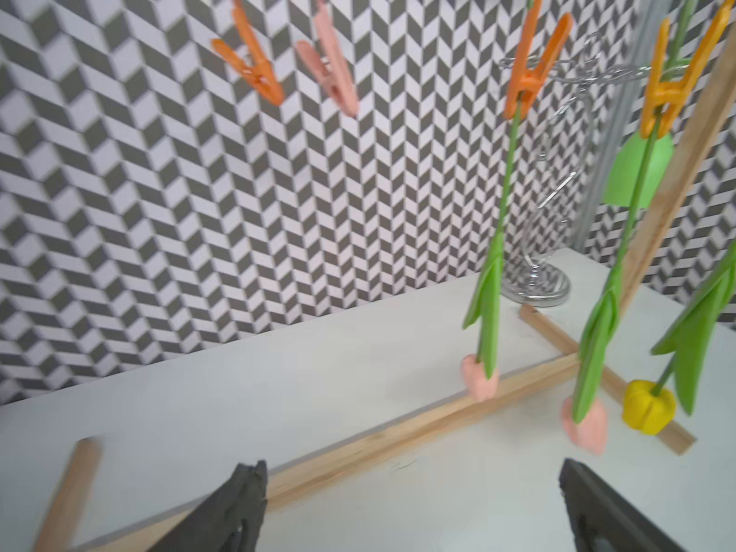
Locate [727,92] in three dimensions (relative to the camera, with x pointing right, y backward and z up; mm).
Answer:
(286, -228, 139)

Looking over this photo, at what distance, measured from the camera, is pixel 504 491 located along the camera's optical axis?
0.294 meters

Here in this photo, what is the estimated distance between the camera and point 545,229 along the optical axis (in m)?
0.678

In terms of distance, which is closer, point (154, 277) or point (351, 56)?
point (351, 56)

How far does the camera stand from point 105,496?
1.066 ft

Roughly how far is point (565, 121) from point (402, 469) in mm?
630

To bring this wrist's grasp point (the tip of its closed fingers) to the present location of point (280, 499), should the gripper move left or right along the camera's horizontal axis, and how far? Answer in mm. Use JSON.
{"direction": "left", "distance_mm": 93}

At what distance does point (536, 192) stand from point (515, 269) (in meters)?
0.169

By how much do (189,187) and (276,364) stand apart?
9.62 inches

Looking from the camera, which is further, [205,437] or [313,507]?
[205,437]

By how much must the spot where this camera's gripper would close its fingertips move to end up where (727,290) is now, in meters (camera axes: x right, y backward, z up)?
(0.220, -0.084, 0.049)

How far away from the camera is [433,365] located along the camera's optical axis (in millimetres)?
439

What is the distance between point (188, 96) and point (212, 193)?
10.0cm

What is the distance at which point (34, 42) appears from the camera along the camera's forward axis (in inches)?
12.75

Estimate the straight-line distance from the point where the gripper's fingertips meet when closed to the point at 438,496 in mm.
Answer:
263

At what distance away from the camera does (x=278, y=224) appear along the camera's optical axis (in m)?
0.471

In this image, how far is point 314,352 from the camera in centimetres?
47.4

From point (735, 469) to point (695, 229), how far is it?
1.344ft

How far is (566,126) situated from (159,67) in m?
0.636

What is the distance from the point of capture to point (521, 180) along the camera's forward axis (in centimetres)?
59.6

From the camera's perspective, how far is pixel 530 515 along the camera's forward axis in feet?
0.900

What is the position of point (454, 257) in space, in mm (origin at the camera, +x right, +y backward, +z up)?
(182, -620, 32)

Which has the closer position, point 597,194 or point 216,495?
point 216,495

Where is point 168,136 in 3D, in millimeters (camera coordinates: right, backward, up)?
(-223, -384, 145)

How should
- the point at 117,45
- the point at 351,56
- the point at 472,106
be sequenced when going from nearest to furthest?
the point at 117,45 < the point at 351,56 < the point at 472,106

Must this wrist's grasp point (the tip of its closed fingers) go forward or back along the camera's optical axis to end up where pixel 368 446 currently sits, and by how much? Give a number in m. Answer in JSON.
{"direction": "forward", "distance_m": 0.217}

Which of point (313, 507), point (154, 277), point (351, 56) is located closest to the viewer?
point (313, 507)
